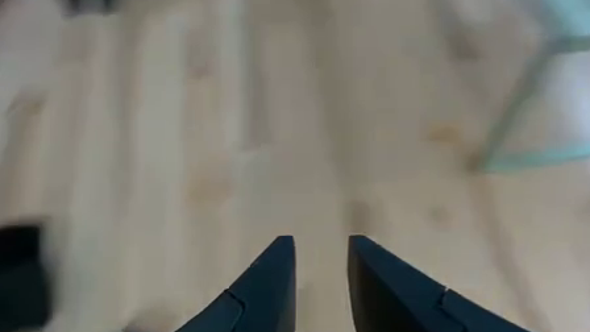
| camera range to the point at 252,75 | 17.1 inches |
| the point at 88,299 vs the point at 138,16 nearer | The point at 88,299 |
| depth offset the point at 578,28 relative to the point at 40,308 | -2.5 inches |
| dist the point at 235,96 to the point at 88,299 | 8.6 inches |
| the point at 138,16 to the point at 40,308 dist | 12.7 inches |
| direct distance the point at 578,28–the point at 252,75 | 10.9 inches |
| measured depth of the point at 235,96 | 16.5 inches |
